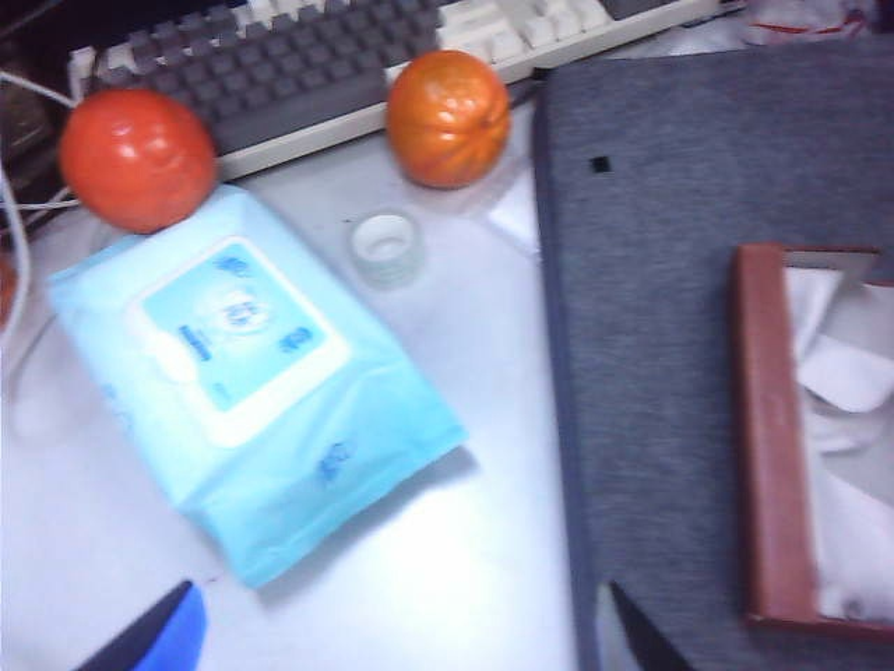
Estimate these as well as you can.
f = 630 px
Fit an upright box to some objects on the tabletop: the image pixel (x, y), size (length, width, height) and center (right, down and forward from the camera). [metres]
1. blue wet wipes pack: [267, 404]; [0.203, 0.119, 0.045]; [-0.102, 0.015, 0.328] m

